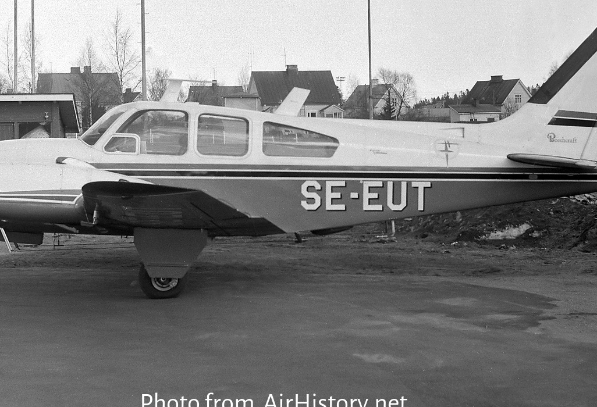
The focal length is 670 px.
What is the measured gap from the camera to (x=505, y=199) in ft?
31.5

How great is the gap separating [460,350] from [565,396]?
1307 millimetres

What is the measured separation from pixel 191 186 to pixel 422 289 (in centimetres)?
343

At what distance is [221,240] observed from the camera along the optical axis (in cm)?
1503

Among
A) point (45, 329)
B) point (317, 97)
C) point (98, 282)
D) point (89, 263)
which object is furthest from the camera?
point (317, 97)

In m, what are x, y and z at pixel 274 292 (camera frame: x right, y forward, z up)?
(-0.33, 9.10, -1.20)

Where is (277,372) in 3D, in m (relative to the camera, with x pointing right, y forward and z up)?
(-0.18, 5.52, -1.37)

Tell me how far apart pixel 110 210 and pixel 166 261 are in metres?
1.10

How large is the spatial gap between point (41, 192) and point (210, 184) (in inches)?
85.9

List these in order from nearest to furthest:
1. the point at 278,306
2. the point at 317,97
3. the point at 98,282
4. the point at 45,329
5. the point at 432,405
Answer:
the point at 432,405 < the point at 45,329 < the point at 278,306 < the point at 98,282 < the point at 317,97

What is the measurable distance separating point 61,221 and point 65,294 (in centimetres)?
135

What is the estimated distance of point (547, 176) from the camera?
952 cm

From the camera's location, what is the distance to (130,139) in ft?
29.0

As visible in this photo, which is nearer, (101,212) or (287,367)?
(287,367)

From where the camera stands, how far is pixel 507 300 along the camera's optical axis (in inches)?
330

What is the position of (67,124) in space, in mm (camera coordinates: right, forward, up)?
(-7323, 20755, 2510)

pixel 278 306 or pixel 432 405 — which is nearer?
pixel 432 405

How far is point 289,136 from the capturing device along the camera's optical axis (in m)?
9.08

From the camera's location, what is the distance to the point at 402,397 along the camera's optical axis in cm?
495

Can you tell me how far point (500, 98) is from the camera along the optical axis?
74.7 m

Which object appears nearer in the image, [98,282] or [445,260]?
[98,282]

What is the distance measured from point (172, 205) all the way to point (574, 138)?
5.86 metres

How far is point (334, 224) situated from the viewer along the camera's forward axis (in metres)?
9.31
